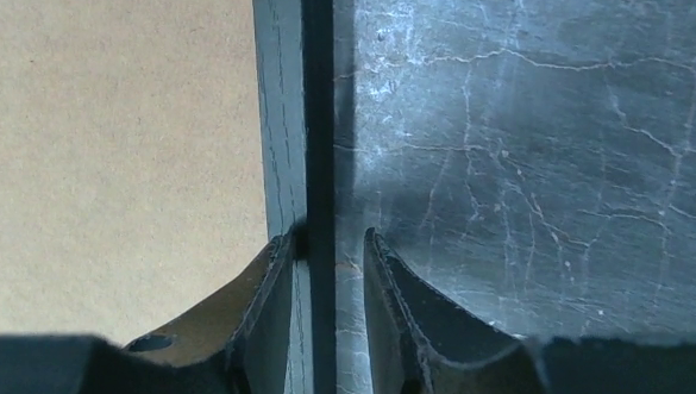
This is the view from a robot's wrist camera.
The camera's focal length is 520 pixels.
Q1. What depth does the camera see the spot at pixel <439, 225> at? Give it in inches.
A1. About 5.7 inches

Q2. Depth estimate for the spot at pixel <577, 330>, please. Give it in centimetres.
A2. About 13.7 centimetres

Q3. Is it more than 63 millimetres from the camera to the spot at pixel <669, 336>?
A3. Yep

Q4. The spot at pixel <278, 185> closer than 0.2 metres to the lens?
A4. Yep

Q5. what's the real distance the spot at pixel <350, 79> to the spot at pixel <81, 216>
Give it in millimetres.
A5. About 134 millimetres

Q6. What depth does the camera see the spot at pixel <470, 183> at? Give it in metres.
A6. About 0.135 metres

